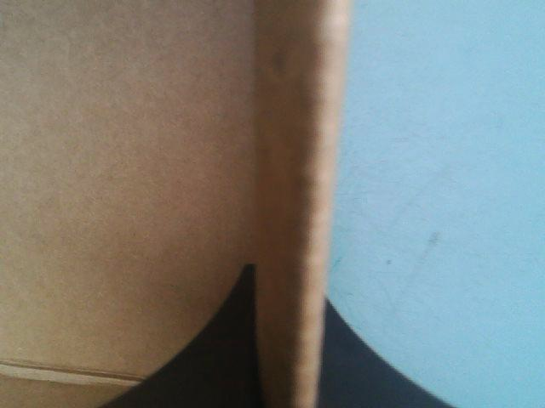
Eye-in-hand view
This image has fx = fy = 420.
What distance separates the spot at x=472, y=199 from the spot at x=524, y=179? [cm] Digits only.
4.2
Report the depth value at the spot at x=458, y=241. [cm] Digits only.
31.7
How far does the camera sit from the spot at x=472, y=199? [cm] Digits only.
31.9
Tell me the distance from the camera to the spot at x=439, y=379. [cm] Digits only.
31.0
